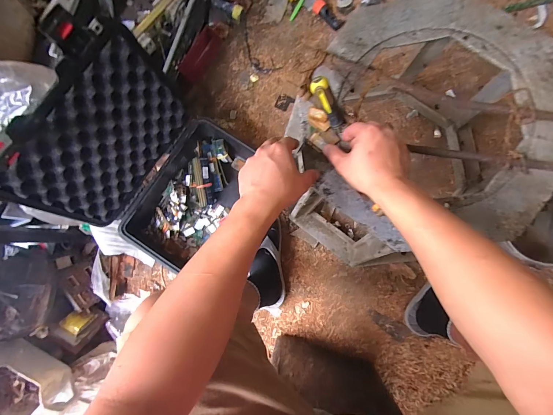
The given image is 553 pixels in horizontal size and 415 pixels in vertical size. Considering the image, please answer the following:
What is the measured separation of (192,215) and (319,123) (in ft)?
1.570

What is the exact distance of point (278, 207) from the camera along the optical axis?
1.044 ft

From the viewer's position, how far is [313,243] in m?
0.785

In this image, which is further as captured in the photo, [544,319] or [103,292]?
[103,292]

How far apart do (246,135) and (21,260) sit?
2.290 feet

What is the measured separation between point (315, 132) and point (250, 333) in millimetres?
319

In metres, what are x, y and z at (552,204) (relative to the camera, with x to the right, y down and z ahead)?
(0.666, -0.008, 0.668)

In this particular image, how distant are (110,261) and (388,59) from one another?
988 mm

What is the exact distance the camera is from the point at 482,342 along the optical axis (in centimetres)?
23.4

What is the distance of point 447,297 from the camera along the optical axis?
26.2 centimetres

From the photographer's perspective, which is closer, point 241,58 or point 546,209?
point 546,209

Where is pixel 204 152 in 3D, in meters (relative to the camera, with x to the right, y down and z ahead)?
(-0.203, -0.155, 0.780)

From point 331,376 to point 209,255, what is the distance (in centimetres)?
65.3

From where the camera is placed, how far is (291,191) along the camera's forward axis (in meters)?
0.332

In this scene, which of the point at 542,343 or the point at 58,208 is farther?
the point at 58,208

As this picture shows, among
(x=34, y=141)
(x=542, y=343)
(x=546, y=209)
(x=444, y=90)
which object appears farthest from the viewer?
(x=444, y=90)

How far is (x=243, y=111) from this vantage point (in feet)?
2.737

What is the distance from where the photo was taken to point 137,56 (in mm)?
541

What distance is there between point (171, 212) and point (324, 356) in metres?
0.568

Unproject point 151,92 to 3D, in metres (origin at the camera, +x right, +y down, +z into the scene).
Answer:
(-0.271, -0.247, 0.598)

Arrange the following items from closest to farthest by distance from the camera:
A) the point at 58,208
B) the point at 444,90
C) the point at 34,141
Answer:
the point at 34,141 → the point at 58,208 → the point at 444,90

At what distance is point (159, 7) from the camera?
2.632 feet

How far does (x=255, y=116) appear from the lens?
2.709 ft
